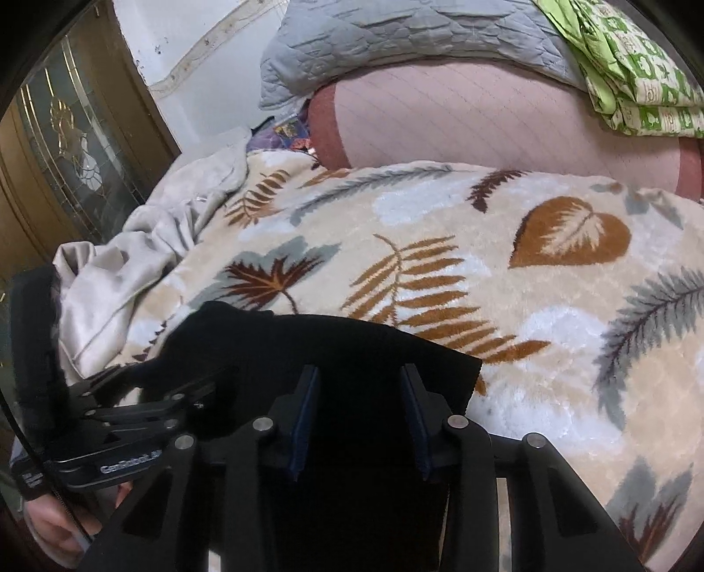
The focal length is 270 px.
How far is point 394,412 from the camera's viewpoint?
0.119 meters

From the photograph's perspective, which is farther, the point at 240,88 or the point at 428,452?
the point at 240,88

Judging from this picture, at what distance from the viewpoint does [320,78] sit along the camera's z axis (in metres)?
0.371

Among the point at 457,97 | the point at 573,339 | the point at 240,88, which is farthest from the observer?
the point at 240,88

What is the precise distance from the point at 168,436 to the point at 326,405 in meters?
0.078

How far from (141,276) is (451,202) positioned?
40.0cm

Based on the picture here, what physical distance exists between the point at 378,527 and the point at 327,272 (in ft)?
0.691

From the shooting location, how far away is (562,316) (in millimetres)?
151

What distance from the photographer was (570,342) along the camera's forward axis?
0.453ft

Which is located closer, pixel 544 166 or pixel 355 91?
pixel 544 166

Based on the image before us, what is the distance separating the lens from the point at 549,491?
4.5 centimetres

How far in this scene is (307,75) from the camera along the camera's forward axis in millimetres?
361

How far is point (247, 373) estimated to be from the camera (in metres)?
0.150

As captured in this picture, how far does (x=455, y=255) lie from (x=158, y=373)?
0.858ft

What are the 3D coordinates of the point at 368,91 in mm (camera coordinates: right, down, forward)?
(16, -357, 355)

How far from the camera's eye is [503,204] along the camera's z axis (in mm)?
245

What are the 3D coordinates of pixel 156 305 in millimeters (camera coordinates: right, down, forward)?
(-268, 3, 286)

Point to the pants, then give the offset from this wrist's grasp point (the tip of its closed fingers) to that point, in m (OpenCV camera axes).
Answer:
[343,352], offset (-0.009, -0.010, 0.013)
